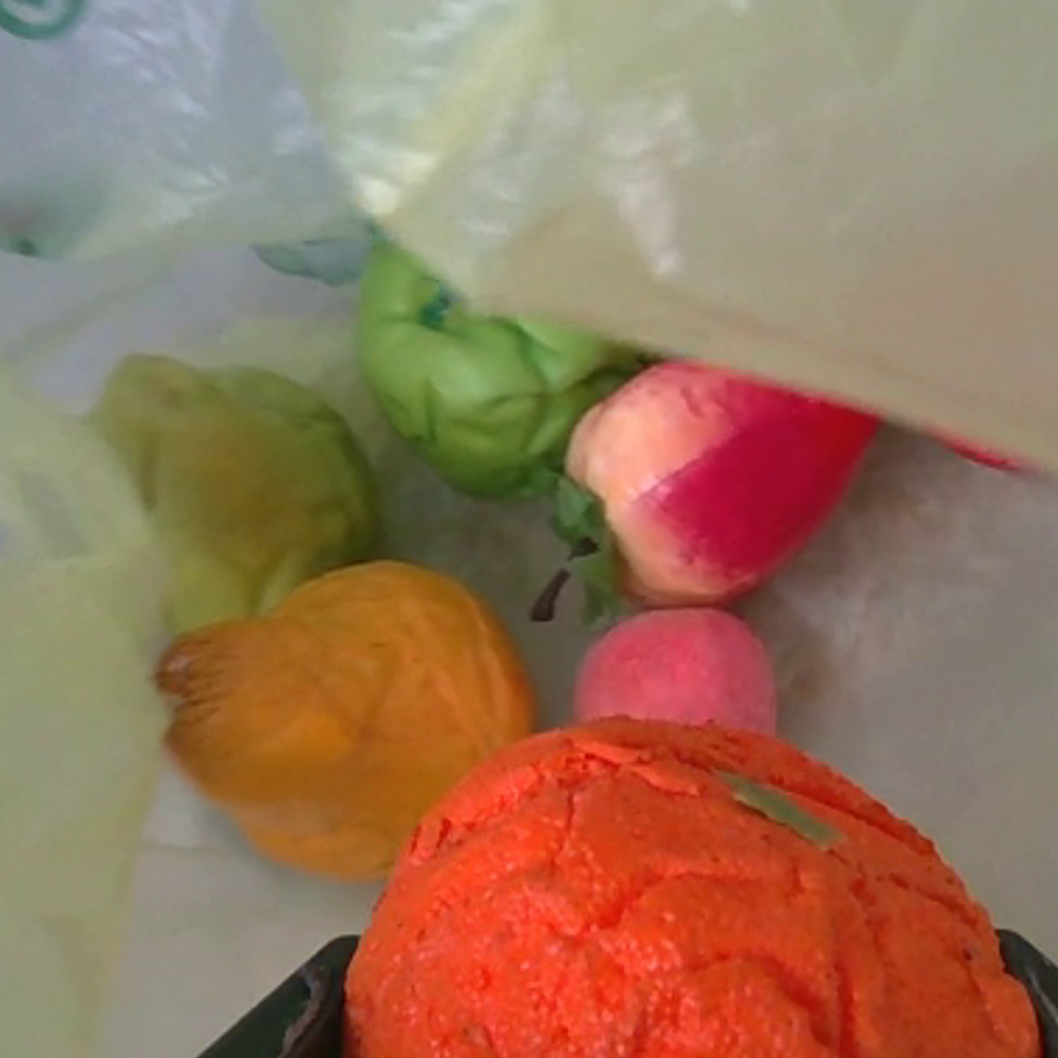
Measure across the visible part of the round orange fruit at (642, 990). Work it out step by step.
True size ~ 5.0 cm
Endpoints: (348, 990), (1025, 990)
Size in the image = 1025 - 348 = 677 px
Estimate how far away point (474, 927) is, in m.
0.077
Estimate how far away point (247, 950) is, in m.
0.246
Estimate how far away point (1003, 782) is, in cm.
23.1
